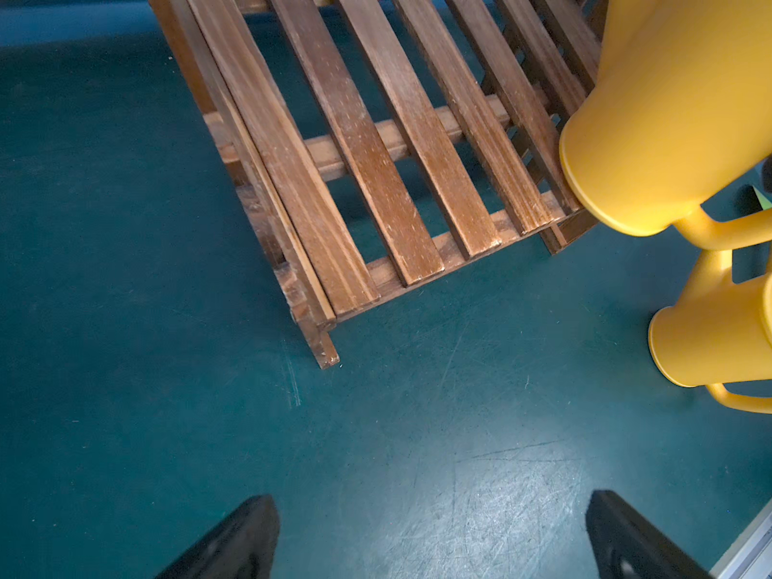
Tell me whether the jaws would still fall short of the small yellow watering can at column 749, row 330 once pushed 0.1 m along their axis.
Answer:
Yes.
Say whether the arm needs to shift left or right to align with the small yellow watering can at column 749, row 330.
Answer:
Right.
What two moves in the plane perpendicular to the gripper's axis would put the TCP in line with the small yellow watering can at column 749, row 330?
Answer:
Right by 0.296 m, down by 0.068 m.
